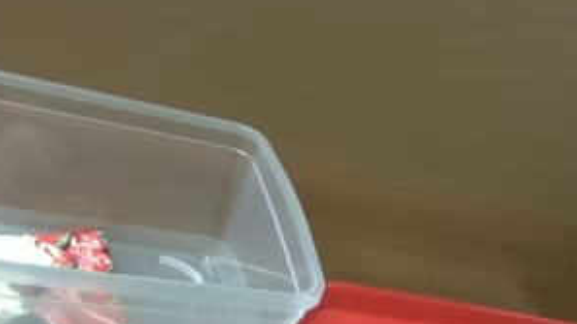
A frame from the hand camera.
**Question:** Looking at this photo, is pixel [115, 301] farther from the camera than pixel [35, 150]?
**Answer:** No

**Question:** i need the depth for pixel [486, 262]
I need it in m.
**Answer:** I'd say 0.581 meters.

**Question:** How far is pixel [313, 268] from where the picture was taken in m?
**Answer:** About 0.278 meters.

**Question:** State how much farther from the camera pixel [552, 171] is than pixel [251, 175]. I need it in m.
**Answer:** That's about 0.305 meters.

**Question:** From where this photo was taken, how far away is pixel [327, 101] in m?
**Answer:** The depth is 0.616 meters.

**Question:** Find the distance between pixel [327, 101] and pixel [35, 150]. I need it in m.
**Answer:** The distance is about 0.300 meters.

